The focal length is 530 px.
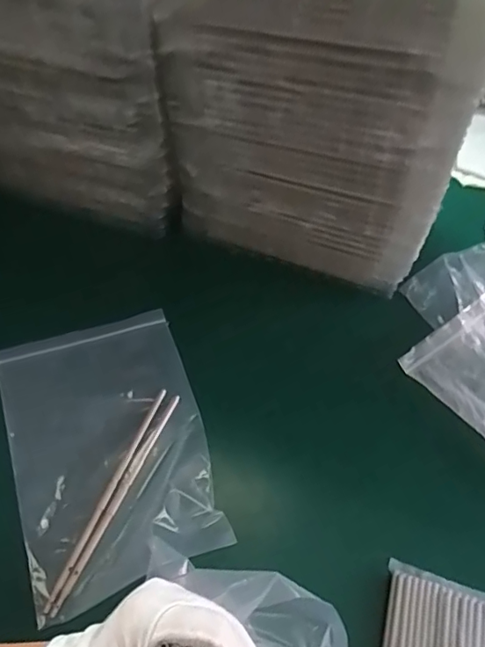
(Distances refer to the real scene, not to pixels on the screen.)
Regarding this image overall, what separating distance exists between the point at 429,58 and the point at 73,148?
367 mm

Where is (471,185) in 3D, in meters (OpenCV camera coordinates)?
(0.306, -0.184, 0.759)

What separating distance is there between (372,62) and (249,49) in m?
0.102

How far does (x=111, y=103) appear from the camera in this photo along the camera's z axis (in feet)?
1.791

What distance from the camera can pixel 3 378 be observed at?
568mm

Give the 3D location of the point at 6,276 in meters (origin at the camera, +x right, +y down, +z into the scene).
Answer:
(-0.374, -0.074, 0.819)

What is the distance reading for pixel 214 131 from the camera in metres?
0.541

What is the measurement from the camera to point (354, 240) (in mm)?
616

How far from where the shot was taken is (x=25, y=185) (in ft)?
2.217

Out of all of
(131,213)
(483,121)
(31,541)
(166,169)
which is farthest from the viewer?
(483,121)

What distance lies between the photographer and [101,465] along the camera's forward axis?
1.774 feet

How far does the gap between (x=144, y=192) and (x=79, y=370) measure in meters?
0.227

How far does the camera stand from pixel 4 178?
668mm

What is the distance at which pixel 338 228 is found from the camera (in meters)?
0.608

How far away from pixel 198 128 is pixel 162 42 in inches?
3.40

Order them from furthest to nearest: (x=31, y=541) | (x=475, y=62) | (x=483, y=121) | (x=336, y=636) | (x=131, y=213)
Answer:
(x=483, y=121) > (x=131, y=213) > (x=31, y=541) > (x=475, y=62) > (x=336, y=636)

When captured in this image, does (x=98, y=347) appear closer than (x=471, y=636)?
No

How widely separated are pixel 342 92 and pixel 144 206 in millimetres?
274

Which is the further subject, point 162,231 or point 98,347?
point 162,231

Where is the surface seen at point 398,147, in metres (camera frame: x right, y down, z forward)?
(0.136, -0.154, 0.495)

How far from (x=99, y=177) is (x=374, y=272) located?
0.343 meters

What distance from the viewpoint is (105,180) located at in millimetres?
634

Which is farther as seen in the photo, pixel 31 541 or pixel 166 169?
pixel 166 169
